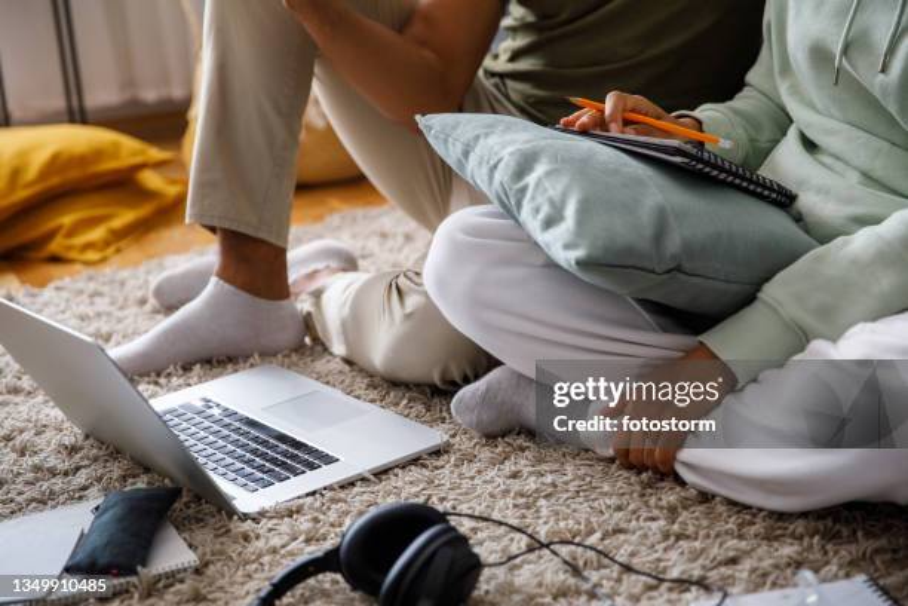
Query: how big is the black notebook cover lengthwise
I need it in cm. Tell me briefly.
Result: The length of the black notebook cover is about 25 cm.
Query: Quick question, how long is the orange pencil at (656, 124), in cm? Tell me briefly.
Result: The longest side of the orange pencil at (656, 124) is approximately 18 cm.
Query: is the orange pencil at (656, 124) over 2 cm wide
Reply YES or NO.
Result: NO.
